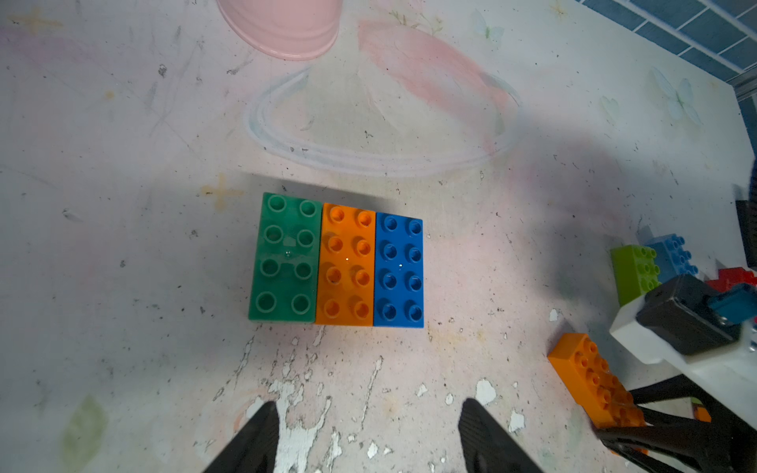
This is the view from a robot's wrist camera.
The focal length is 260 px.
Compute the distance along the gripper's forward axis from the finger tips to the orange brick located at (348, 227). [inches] Around 3.2 in
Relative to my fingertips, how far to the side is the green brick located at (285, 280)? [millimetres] Left by 44 mm
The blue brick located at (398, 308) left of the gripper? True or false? False
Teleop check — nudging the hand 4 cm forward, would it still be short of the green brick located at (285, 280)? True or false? True
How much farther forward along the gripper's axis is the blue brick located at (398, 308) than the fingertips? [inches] Around 2.4 in
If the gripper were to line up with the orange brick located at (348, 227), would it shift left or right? Left
